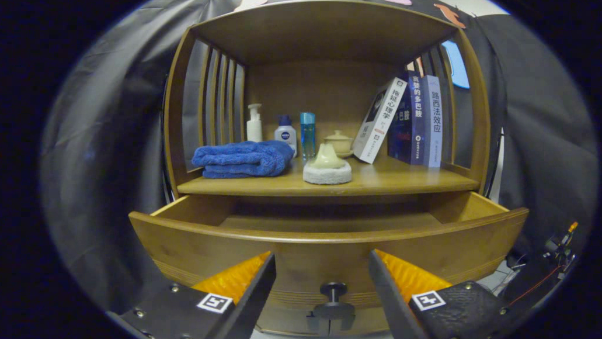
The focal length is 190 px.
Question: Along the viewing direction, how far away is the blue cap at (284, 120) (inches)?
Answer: around 21.0 inches

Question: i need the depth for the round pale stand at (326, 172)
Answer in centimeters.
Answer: around 27.0 centimeters

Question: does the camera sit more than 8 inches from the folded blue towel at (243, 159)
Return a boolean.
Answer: true

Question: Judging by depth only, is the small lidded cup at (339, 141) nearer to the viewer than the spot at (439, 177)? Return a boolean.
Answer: false

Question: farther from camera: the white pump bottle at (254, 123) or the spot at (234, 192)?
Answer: the white pump bottle at (254, 123)

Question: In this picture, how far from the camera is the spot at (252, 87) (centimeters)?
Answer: around 58.2 centimeters

